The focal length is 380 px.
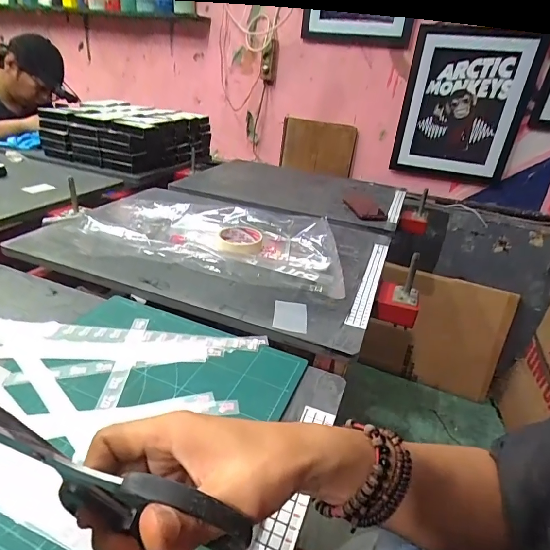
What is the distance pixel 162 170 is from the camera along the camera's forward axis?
1249 millimetres

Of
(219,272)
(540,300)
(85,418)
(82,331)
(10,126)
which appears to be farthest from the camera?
(540,300)

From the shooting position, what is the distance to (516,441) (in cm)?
32.9

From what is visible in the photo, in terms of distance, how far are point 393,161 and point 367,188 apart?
0.475 m

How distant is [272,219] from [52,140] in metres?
0.894

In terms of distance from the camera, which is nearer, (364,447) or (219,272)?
(364,447)

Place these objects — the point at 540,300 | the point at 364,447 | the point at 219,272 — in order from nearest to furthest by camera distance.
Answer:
the point at 364,447 → the point at 219,272 → the point at 540,300

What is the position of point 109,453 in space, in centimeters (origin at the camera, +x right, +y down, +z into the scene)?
(-9.5, 10.3, 21.6)

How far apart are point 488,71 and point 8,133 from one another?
5.732 feet

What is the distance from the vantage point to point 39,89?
1519 millimetres

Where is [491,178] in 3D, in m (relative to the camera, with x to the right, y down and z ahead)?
(0.901, -0.400, 1.557)

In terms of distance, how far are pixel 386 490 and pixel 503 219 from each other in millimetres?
1501

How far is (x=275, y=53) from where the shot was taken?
5.603 feet

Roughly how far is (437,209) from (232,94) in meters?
1.112

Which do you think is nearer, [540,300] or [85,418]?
[85,418]

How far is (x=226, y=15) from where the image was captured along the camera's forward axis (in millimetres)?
1672

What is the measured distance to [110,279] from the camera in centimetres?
60.7

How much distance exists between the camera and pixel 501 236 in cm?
148.9

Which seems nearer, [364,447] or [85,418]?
[364,447]

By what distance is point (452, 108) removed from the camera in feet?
4.756

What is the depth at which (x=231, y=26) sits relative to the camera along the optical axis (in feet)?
5.553

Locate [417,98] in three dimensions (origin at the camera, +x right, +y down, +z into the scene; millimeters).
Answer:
(578, -716, 1525)

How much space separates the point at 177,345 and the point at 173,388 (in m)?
0.070
